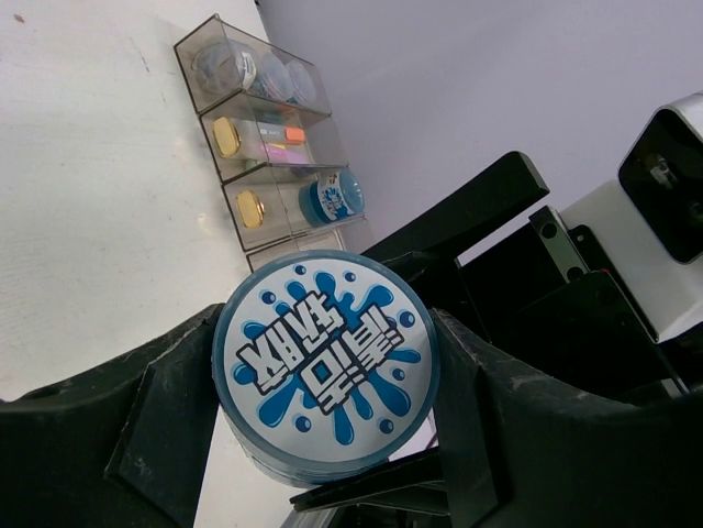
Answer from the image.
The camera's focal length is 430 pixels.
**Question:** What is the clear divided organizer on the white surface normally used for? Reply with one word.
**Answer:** Storage

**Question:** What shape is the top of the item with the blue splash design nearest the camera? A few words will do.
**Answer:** Round, like a disc

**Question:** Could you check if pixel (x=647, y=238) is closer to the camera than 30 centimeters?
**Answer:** Yes.

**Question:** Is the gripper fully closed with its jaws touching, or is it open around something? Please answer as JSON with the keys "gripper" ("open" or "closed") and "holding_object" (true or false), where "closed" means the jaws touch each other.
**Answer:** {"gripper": "open", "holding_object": true}

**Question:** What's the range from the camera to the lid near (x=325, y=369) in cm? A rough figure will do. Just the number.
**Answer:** 12

